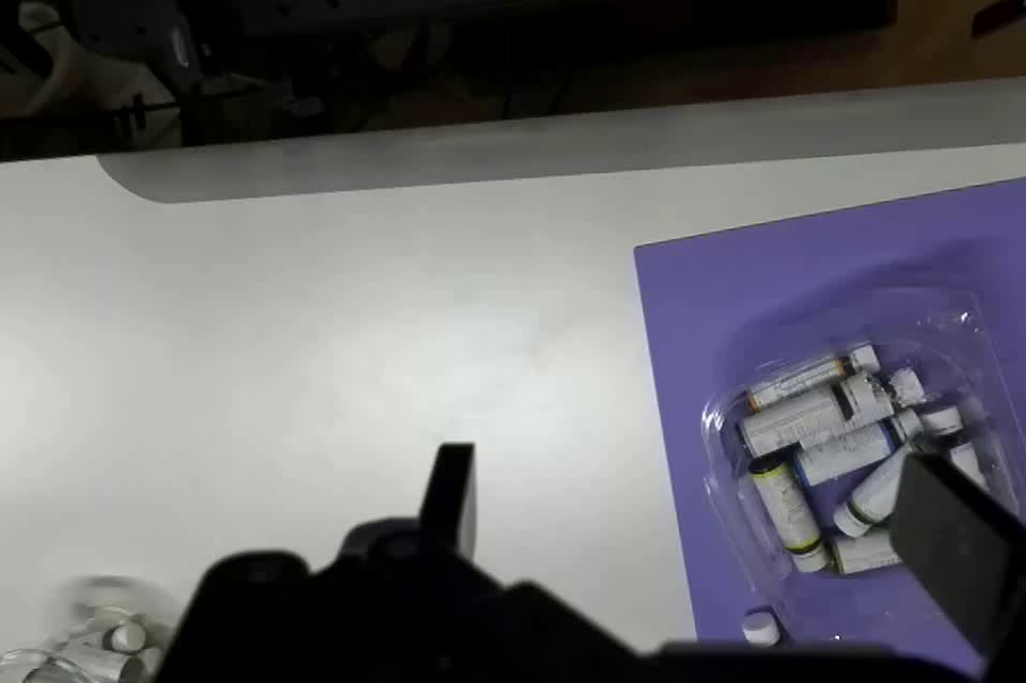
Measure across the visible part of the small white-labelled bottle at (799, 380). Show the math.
Real span ≈ 7.5 cm
Edges: (747, 397), (876, 356)
Span in pixels = sqrt((876 - 747)^2 + (397 - 356)^2) = 135 px
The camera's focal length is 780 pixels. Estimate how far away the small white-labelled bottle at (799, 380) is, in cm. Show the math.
Depth = focal length * real span / span in pixels = 780 * 7.5 / 135 = 43.3 cm
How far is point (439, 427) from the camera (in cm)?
53.8
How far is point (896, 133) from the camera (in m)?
0.44
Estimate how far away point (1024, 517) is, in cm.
47.3
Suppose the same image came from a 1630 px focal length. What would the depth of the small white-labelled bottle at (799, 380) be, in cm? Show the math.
Depth = focal length * real span / span in pixels = 1630 * 7.5 / 135 = 90.6 cm
